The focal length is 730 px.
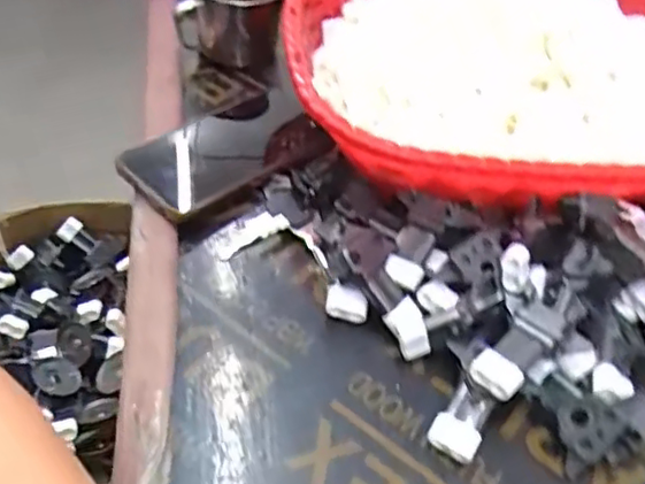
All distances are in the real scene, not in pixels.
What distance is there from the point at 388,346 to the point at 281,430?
0.089 metres

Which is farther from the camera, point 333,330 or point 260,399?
point 333,330

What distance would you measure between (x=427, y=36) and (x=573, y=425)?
1.060 ft

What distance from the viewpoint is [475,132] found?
563 millimetres

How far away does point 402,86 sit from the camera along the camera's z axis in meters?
0.559

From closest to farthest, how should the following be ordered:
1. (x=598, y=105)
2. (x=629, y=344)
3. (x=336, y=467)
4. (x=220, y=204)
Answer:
(x=336, y=467) < (x=629, y=344) < (x=220, y=204) < (x=598, y=105)

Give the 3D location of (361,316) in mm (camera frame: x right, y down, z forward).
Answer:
(24, 47, 460)

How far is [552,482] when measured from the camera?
0.413 metres

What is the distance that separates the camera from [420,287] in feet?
1.548

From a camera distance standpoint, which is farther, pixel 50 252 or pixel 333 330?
pixel 50 252

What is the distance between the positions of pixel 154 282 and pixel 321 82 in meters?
0.187

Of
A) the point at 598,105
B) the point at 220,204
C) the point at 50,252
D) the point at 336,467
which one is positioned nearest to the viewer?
the point at 336,467

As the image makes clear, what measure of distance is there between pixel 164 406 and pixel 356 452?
0.112 meters

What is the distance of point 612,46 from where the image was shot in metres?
0.583

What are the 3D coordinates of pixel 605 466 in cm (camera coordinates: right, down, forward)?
(15.9, 12.7, 41.9)

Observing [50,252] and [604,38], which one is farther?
[50,252]

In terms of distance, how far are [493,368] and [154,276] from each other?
0.691 ft

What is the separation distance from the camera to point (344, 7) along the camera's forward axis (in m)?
0.584

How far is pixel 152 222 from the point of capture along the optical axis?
0.482 meters

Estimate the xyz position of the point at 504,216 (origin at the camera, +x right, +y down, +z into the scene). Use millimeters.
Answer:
(124, -17, 510)

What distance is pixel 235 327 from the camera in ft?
1.475

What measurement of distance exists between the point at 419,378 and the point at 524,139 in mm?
215

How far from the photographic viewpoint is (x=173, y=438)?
0.399 meters
